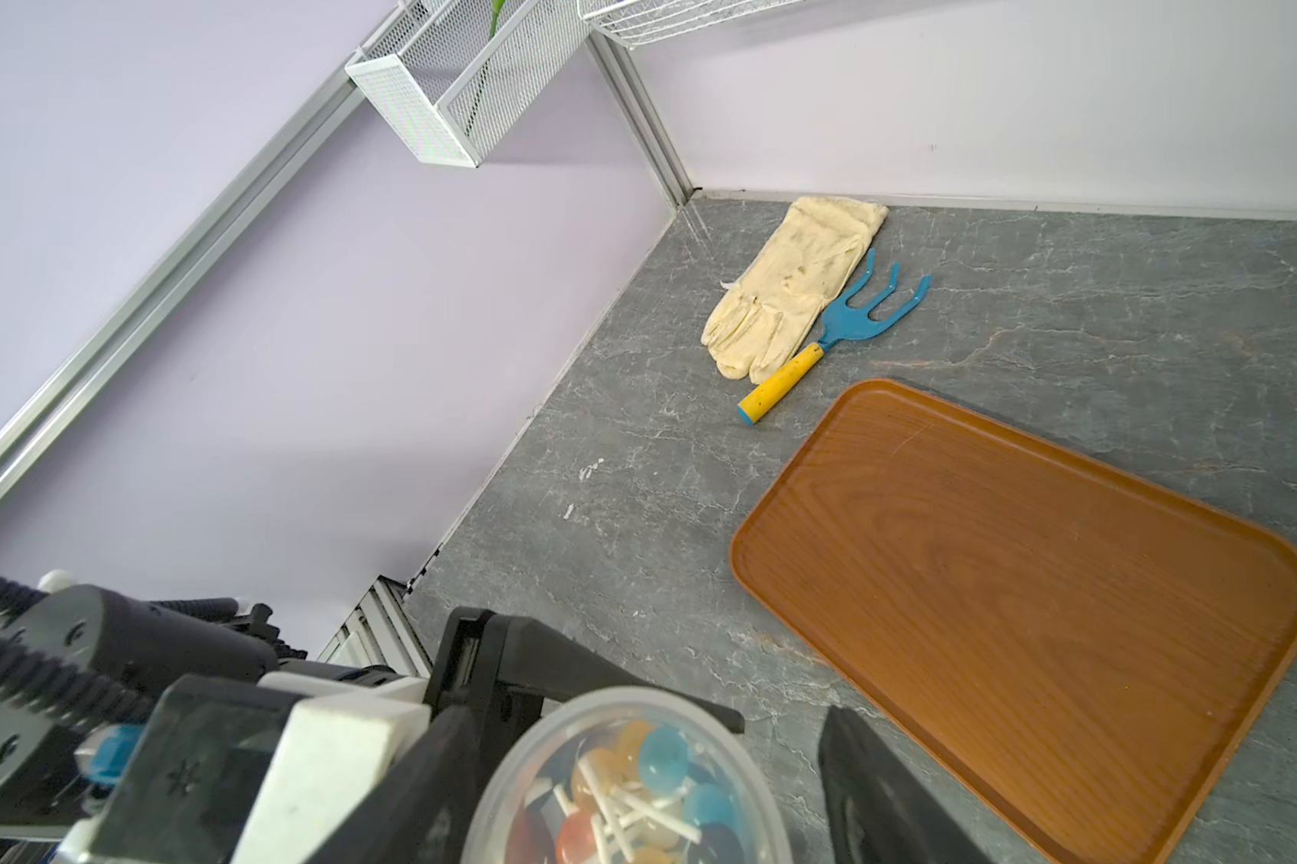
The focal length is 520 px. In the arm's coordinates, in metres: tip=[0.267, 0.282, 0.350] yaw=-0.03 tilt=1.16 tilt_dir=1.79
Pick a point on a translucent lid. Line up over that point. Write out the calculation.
Translucent lid: at (626, 760)
Going straight down, the gripper lands at: (905, 825)
Gap right in the image ≈ -0.010 m
Gap up in the image ≈ -0.001 m
Image right, in the arm's axes = (cos(yaw), sin(yaw)) = (cos(-0.03), sin(-0.03)) = (1.000, -0.030)
Image up, in the arm's axes = (-sin(yaw), cos(yaw)) = (0.030, 1.000)
Move = gap right * image right + gap up * image up = -0.010 * (1.000, -0.030) + (-0.001) * (0.030, 1.000) = (-0.010, -0.001) m
Goal = tip + move = (0.267, 0.282) + (-0.010, -0.001) = (0.257, 0.281) m
Length of the move = sqrt((-0.010)^2 + (-0.001)^2) = 0.010 m
Already lined up (within 0.02 m)? 0.010 < 0.02, so yes
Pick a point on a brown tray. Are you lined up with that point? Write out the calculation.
Brown tray: at (1072, 626)
Going straight down, the gripper lands at: (905, 825)
Gap right in the image ≈ 0.127 m
Gap up in the image ≈ 0.097 m
Image right, in the arm's axes = (cos(yaw), sin(yaw)) = (cos(-0.03), sin(-0.03)) = (1.000, -0.030)
Image up, in the arm's axes = (-sin(yaw), cos(yaw)) = (0.030, 1.000)
Move = gap right * image right + gap up * image up = 0.127 * (1.000, -0.030) + 0.097 * (0.030, 1.000) = (0.130, 0.093) m
Goal = tip + move = (0.267, 0.282) + (0.130, 0.093) = (0.397, 0.375) m
Length of the move = sqrt(0.130^2 + 0.093^2) = 0.160 m
Lined up (within 0.02 m)? 0.160 >= 0.02, so no
